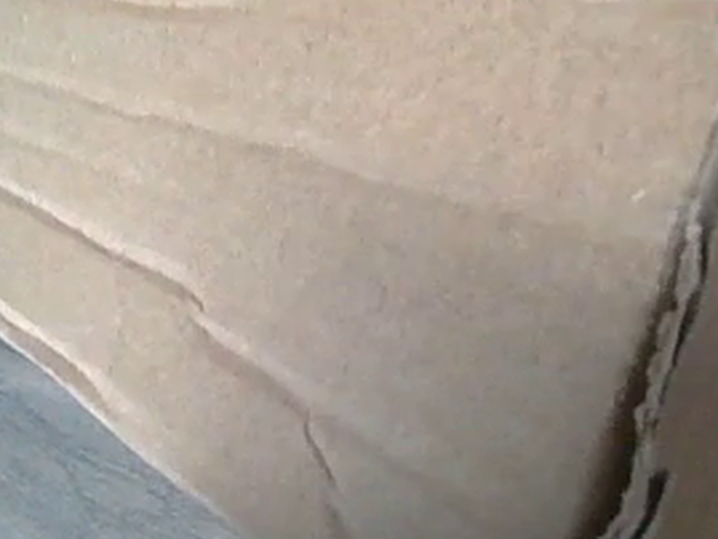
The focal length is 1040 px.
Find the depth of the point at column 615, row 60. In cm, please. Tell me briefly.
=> From the lens, the point at column 615, row 60 is about 6.9 cm away.
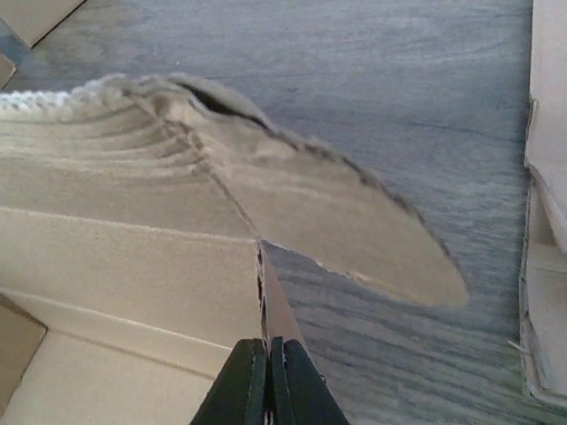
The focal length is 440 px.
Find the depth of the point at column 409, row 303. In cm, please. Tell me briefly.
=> From the lens, the point at column 409, row 303 is about 21.0 cm away.
